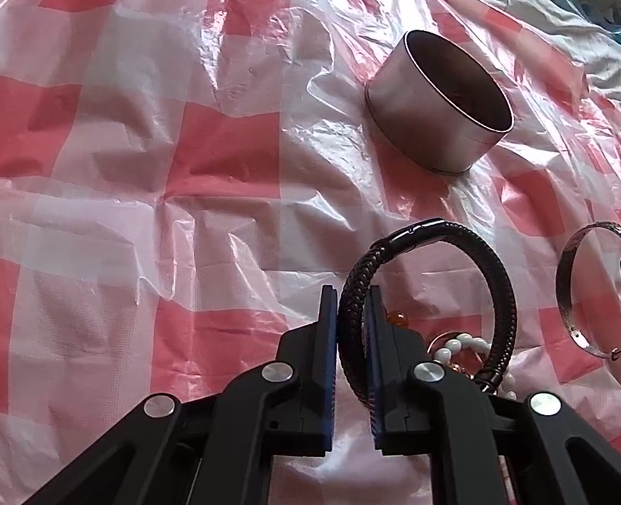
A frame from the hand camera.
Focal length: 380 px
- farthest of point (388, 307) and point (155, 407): point (388, 307)
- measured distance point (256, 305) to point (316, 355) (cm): 7
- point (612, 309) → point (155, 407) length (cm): 29
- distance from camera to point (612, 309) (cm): 22
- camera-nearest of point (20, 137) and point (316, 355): point (316, 355)
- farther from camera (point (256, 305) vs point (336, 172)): point (336, 172)
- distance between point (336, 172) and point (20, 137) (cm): 16
